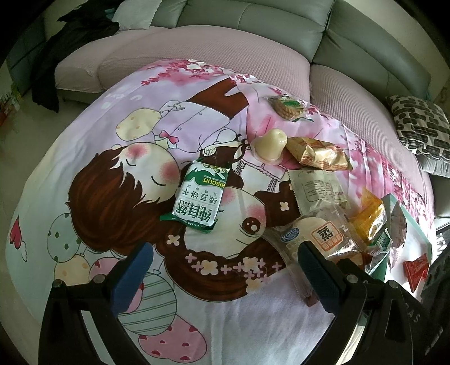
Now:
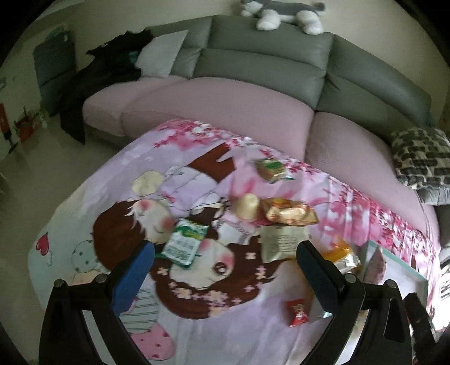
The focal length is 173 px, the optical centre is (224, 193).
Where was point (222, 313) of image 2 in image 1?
[262, 285]
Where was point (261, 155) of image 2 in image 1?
[272, 93]
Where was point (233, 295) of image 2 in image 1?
[271, 259]
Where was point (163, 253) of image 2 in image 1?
[173, 213]
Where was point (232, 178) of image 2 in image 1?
[246, 113]
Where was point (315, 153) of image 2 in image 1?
[322, 101]
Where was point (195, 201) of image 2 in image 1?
[206, 140]
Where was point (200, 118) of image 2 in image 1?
[192, 58]
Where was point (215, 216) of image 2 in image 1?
[234, 157]
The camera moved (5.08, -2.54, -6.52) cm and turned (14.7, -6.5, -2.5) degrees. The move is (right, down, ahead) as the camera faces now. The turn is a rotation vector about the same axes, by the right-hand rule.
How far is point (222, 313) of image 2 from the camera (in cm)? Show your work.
In image 1: (262, 285)
Lens distortion: too large to triangulate
Estimated depth ≈ 18.5 cm
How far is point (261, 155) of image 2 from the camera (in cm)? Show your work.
In image 1: (272, 93)
Lens distortion: too large to triangulate
Estimated depth ≈ 36.9 cm
